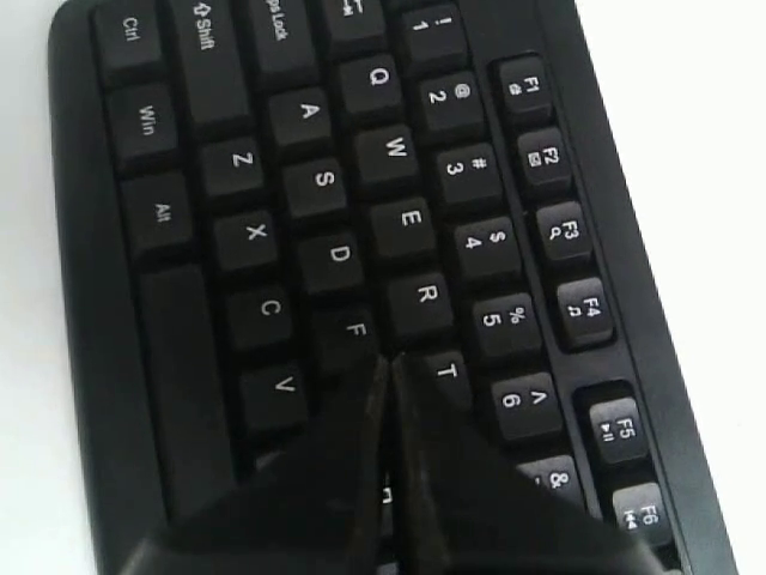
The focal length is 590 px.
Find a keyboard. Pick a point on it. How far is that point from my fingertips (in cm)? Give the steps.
Where the fingertips would meet: at (389, 429), depth ≈ 12.0 cm
Keyboard: at (304, 186), depth ≈ 14.5 cm
Ahead = object depth − fingertip depth = 14.5 − 12.0 = 2.5 cm
Right of the fingertips ≈ -2.1 cm
Down from the fingertips ≈ -5.3 cm
Straight-line distance = √(ahead² + right² + down²) = √(2.5² + (-2.1)² + (-5.3)²) = 6.2 cm
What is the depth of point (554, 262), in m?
0.141
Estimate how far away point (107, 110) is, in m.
0.151
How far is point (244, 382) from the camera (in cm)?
13.7
